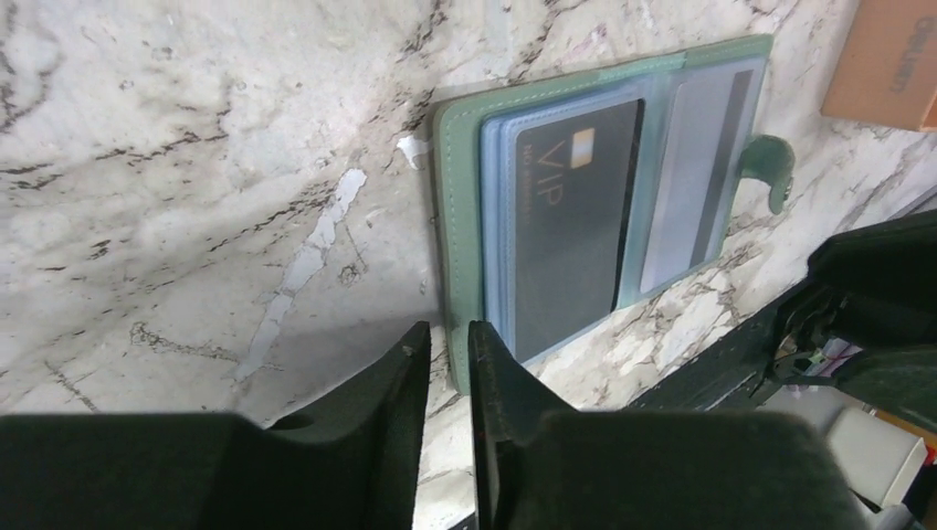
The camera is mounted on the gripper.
Operator: If someone blew on the pale grey card at (692, 165) from the side facing the middle of the photo, which way would it drift in the image, right or left?
Robot: right
Operator: If the pale grey card at (692, 165) must leave the photo by the nearest side, which way does it travel, right or left?
Robot: right
